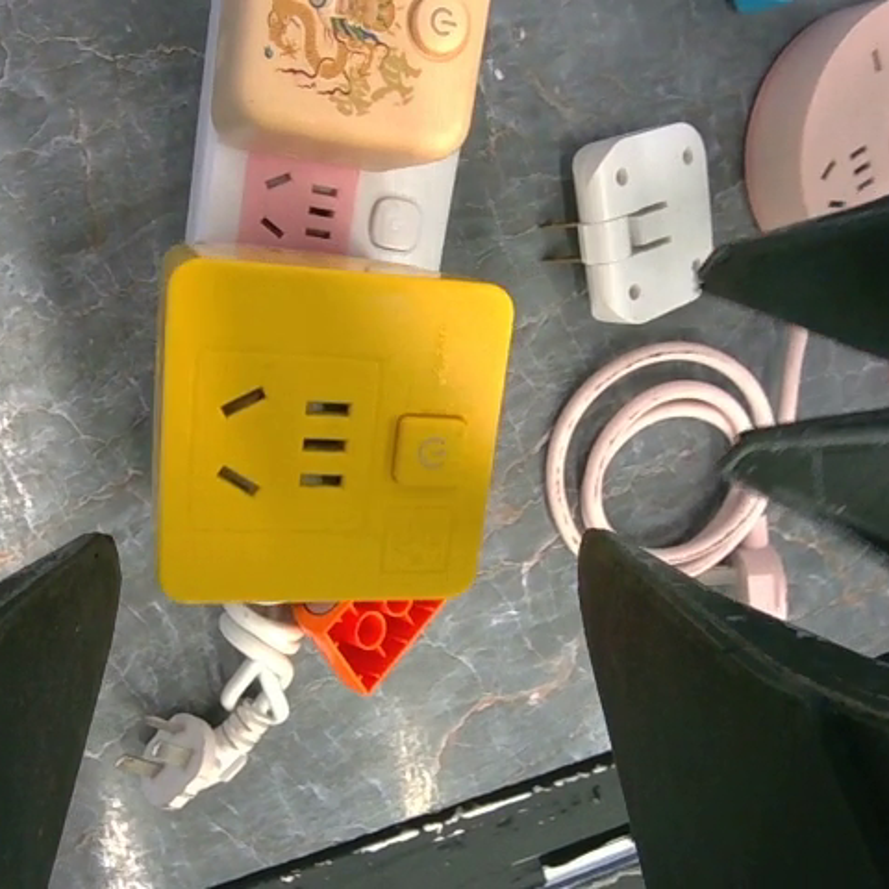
Question: Along the horizontal axis of the image, is the white adapter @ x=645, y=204 left or right of the white power strip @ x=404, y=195?
a) right
b) left
Answer: a

Question: Would the fingertips go beyond being level with the white power strip if the gripper moved 20 cm the way it points?
a) No
b) Yes
Answer: b

